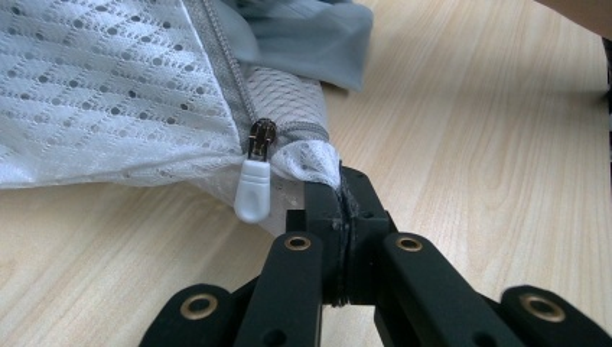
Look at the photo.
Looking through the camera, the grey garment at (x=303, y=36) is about 195 millimetres away.
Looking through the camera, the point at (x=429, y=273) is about 61 millimetres away.
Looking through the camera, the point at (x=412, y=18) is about 244 millimetres away.
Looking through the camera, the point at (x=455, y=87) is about 211 millimetres away.
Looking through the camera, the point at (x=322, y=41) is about 197 millimetres away.
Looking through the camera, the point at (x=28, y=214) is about 126 millimetres away.
